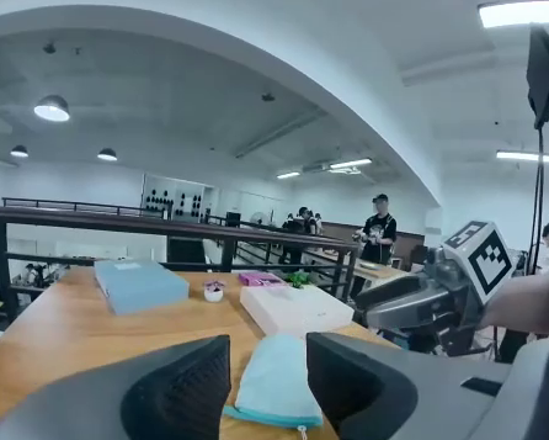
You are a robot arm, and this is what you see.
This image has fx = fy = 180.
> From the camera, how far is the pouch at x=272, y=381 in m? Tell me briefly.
0.25 metres or so.
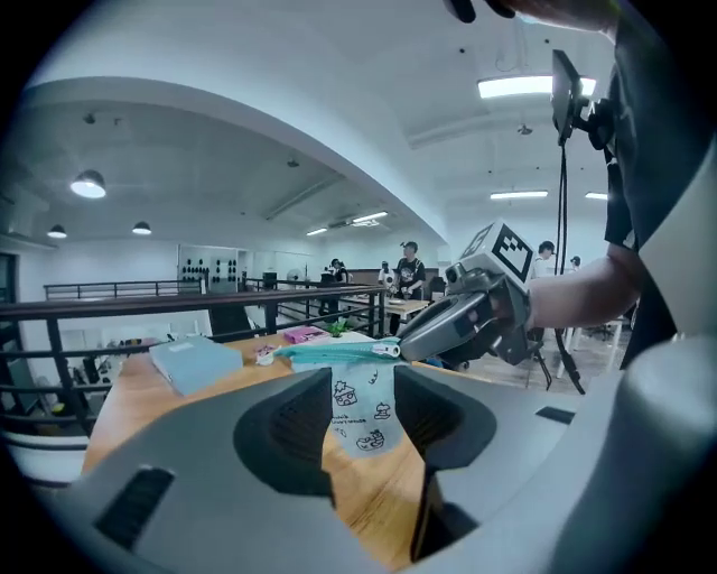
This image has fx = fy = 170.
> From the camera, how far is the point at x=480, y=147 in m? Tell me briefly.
2.12 metres or so.
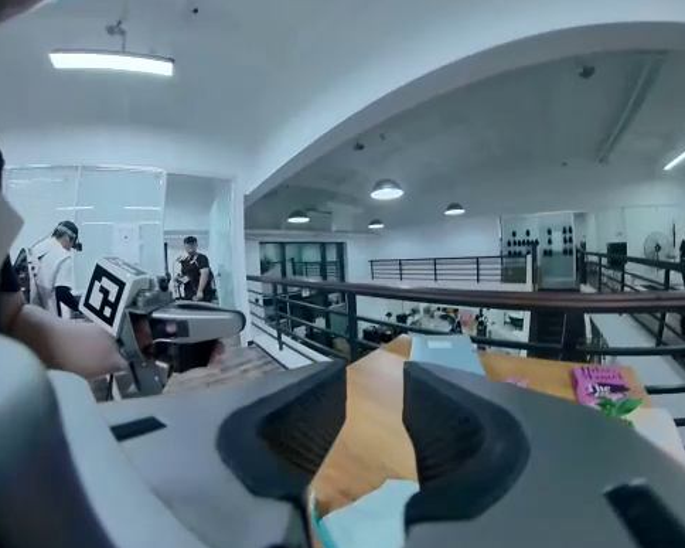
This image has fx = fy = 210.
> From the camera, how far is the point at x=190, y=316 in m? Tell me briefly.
0.22 metres or so.
